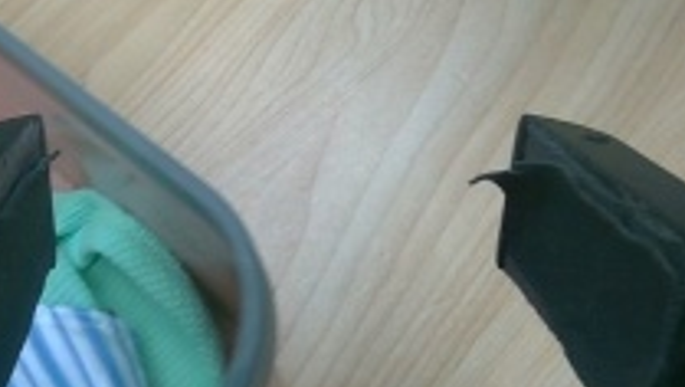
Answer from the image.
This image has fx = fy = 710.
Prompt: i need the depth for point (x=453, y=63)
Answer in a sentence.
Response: Along the camera's viewing axis, point (x=453, y=63) is 27.3 centimeters out.

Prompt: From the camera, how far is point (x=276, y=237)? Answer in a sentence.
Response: Seen from the camera, point (x=276, y=237) lies at a depth of 24.5 centimeters.

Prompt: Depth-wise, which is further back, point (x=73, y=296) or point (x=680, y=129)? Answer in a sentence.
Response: Given point (x=73, y=296) and point (x=680, y=129), the farther one from the lens is point (x=680, y=129).

